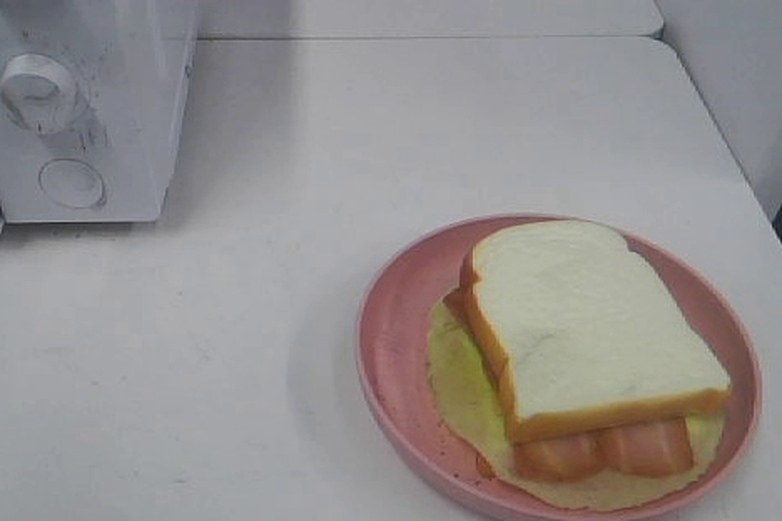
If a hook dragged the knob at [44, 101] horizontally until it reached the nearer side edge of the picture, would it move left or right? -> Left.
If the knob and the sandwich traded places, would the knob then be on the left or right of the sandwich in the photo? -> Right.
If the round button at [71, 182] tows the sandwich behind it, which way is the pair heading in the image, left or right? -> Left.
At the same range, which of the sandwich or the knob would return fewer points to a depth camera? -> The knob.
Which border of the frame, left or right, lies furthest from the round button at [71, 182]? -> Right.
